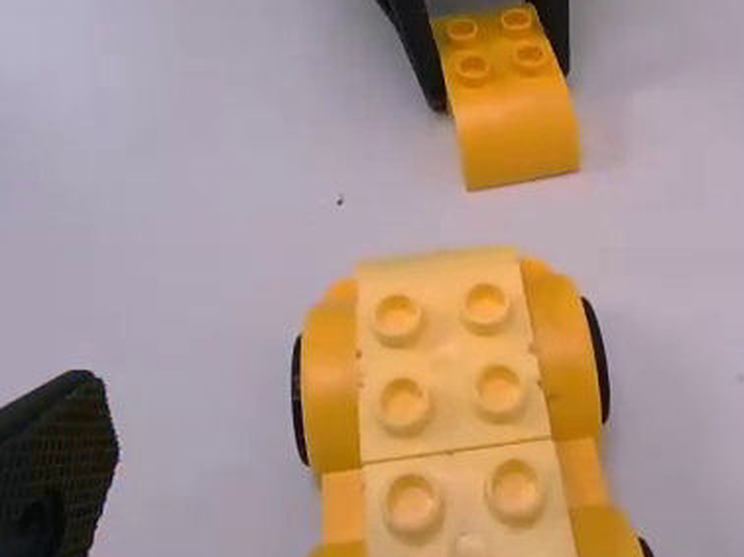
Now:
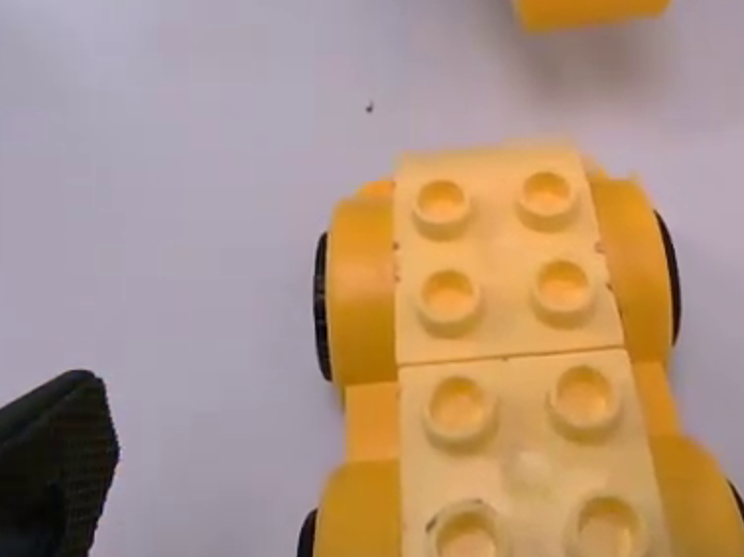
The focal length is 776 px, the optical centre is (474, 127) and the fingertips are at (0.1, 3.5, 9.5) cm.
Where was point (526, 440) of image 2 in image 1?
[468, 526]
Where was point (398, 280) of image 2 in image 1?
[361, 386]
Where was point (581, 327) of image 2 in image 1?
[514, 422]
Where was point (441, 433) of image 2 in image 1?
[398, 524]
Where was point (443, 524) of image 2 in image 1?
out of view
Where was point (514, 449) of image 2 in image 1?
[458, 534]
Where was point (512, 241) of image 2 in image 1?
[456, 347]
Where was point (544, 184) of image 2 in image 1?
[483, 293]
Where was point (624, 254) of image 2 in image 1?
[556, 344]
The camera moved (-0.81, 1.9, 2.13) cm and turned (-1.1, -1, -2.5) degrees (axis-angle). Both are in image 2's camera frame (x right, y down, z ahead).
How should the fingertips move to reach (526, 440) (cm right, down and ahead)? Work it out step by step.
Match in image 1: (468, 526)
Lens distortion: small
With the camera's turn undone = (468, 526) rotated by (1.1, 1, 2.5) degrees = (465, 507)
Disparity in y = 507 - 440 = 67 px
Pixels from centre = 507 - 127 = 380 px
Depth = (focal length * move down - pixels from centre * move ahead) / disparity = (776 * 1.9 - 380 * 2.13) / 67 = (1474.4 - 809.4) / 67 = 665 / 67 = 9.9 cm
Right of the camera = (x - centre x) * depth / focal length = (526 - 474) * 9.9 / 776 = 0.7 cm
Down from the camera = (y - centre y) * depth / focal length = (440 - 127) * 9.9 / 776 = 4.0 cm
From the fingertips = (right, down, depth) - fingertips = (0.7, 4.0, 9.9) - (0.1, 3.5, 9.5) = (0.6, 0.5, 0.4) cm
Would the fingertips close on that exact spot? yes
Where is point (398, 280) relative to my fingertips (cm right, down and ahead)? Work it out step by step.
Match in image 1: (361, 386)
Lens distortion: small
With the camera's turn undone = (361, 386) rotated by (1.1, 1, 2.5) degrees = (365, 364)
Disparity in y = 364 - 280 = 84 px
Pixels from centre = 364 - 127 = 237 px
Depth = (focal length * move down - pixels from centre * move ahead) / disparity = (776 * 1.9 - 237 * 2.13) / 84 = (1474.4 - 504.81) / 84 = 969.59 / 84 = 11.5 cm
Right of the camera = (x - centre x) * depth / focal length = (398 - 474) * 11.5 / 776 = -1.1 cm
Down from the camera = (y - centre y) * depth / focal length = (280 - 127) * 11.5 / 776 = 2.3 cm
From the fingertips = (right, down, depth) - fingertips = (-1.1, 2.3, 11.5) - (0.1, 3.5, 9.5) = (-1.2, -1.2, 2.0) cm
Would the fingertips close on that exact spot? no
